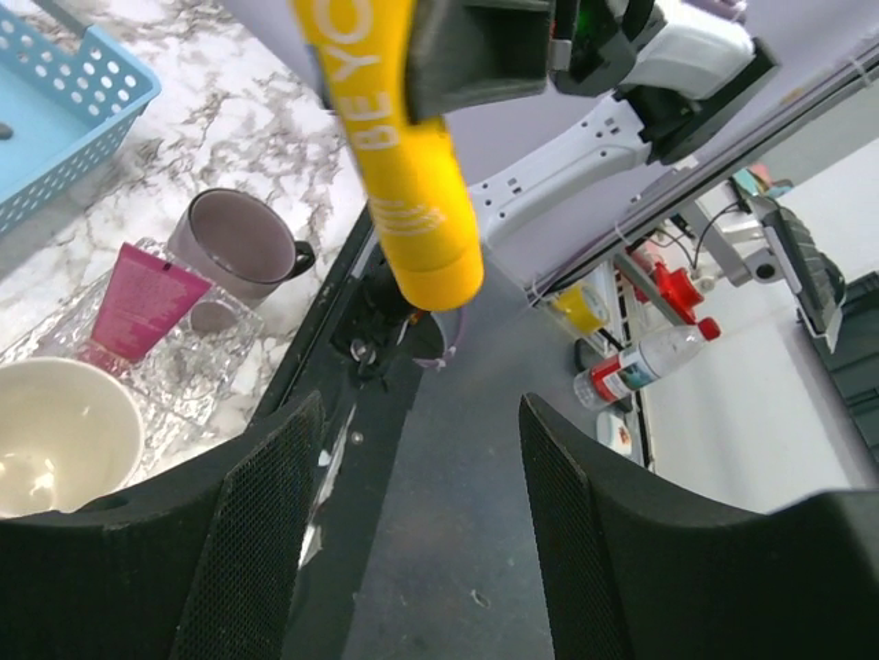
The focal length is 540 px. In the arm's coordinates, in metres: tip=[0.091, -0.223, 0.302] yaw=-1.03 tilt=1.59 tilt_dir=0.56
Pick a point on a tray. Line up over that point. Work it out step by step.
Tray: at (208, 377)
Where the gripper would land: (103, 617)
Offset right in the image ≈ 0.009 m
Offset up in the image ≈ 0.180 m
Image right, in the arm's axes = (cos(yaw), sin(yaw)) = (cos(-1.03), sin(-1.03)) = (0.515, -0.857)
Image up, in the arm's axes = (-sin(yaw), cos(yaw)) = (0.857, 0.515)
Move = offset right × image right + offset up × image up = 0.009 × (0.515, -0.857) + 0.180 × (0.857, 0.515) = (0.159, 0.085) m
Goal = tip + move = (0.091, -0.223) + (0.159, 0.085) = (0.250, -0.138) m
Length of the move = √(0.159² + 0.085²) = 0.180 m
Already lined up (within 0.02 m)? 0.180 ≥ 0.02, so no
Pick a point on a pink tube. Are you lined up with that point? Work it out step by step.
Pink tube: at (136, 303)
Where the gripper would land: (103, 617)
Offset right in the image ≈ -0.067 m (measured parallel to the ground, though from here the point appears right of the landing spot)
Offset up in the image ≈ 0.124 m
Image right, in the arm's axes = (cos(yaw), sin(yaw)) = (cos(-1.03), sin(-1.03)) = (0.515, -0.857)
Image up, in the arm's axes = (-sin(yaw), cos(yaw)) = (0.857, 0.515)
Move = offset right × image right + offset up × image up = -0.067 × (0.515, -0.857) + 0.124 × (0.857, 0.515) = (0.072, 0.121) m
Goal = tip + move = (0.091, -0.223) + (0.072, 0.121) = (0.163, -0.102) m
Length of the move = √(0.072² + 0.121²) = 0.141 m
Lined up (within 0.02 m)? 0.141 ≥ 0.02, so no
